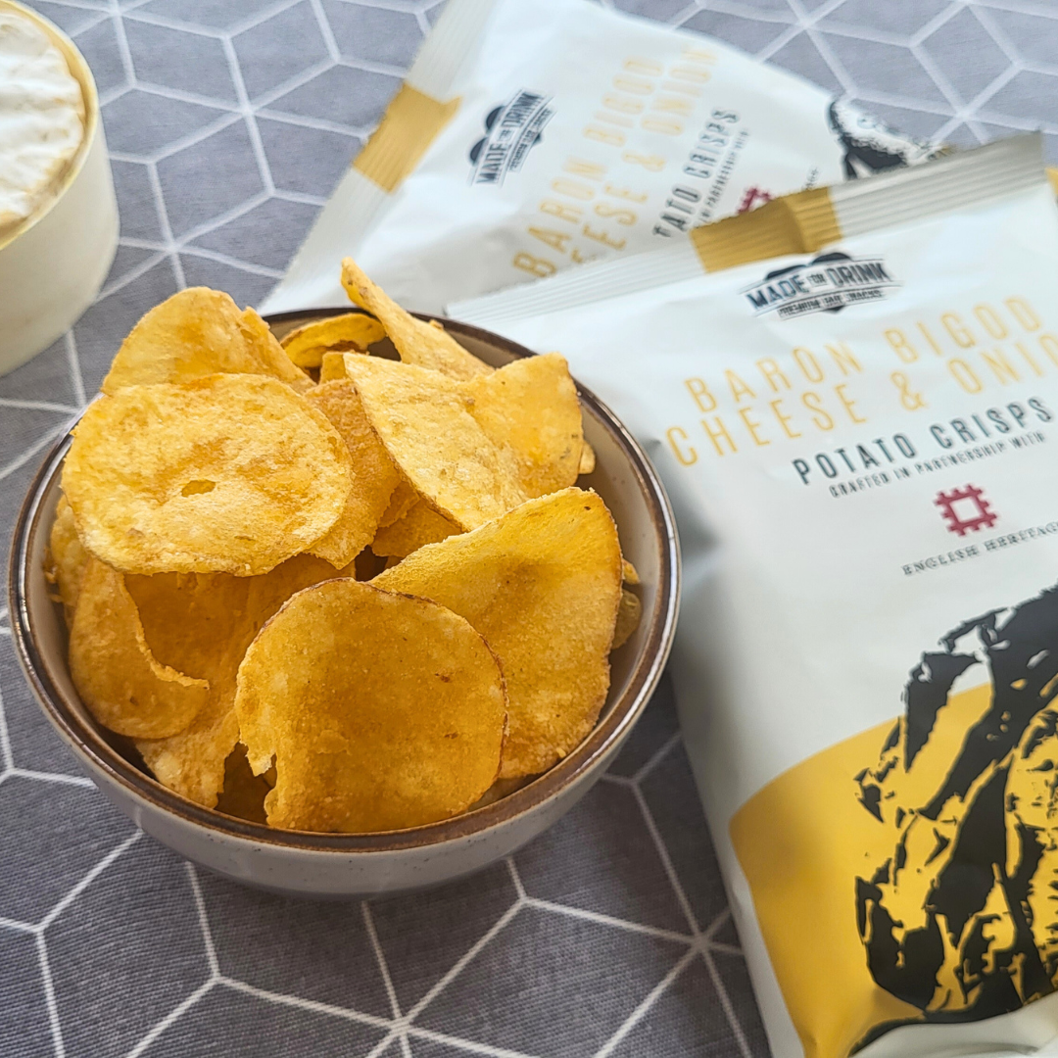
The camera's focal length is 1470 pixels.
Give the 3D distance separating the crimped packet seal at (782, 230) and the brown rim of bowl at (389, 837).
0.187 m
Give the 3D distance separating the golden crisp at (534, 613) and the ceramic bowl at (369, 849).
0.055 m
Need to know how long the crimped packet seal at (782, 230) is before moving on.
0.149 m
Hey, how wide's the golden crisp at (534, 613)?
0.046 m
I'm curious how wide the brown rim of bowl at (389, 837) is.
0.111 m
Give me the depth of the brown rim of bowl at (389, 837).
0.247 m
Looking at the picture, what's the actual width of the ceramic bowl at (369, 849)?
0.107 m
